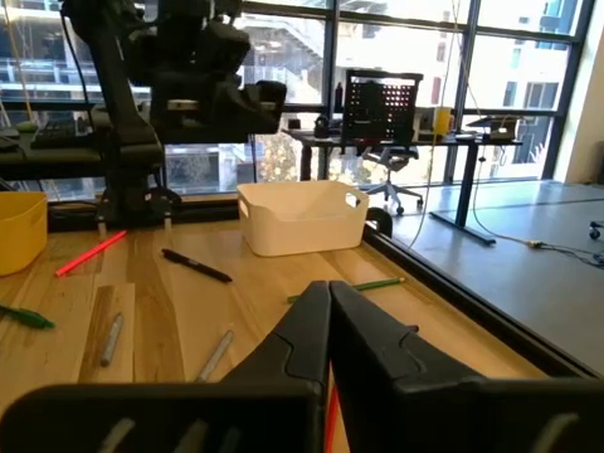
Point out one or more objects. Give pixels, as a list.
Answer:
- thin red stick (332,409)

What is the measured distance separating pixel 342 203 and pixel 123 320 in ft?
1.360

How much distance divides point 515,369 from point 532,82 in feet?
16.031

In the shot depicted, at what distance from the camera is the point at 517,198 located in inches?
162.72

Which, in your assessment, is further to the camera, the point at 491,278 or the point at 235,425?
the point at 491,278

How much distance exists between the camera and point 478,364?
0.389 m

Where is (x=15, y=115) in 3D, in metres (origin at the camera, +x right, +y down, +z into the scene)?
(-2.198, -0.854, 3.048)

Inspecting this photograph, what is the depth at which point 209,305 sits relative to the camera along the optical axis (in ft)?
1.541

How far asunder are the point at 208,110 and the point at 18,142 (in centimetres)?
79.9

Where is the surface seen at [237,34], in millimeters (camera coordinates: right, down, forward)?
(-77, -228, 481)

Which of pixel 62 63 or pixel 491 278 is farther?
pixel 62 63

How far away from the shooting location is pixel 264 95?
0.509m

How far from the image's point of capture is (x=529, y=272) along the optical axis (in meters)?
2.539

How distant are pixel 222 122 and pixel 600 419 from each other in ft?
1.636

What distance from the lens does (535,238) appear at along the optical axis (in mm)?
3094

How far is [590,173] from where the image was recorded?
4697 millimetres

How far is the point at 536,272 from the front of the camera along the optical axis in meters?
2.542

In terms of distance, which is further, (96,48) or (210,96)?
(96,48)
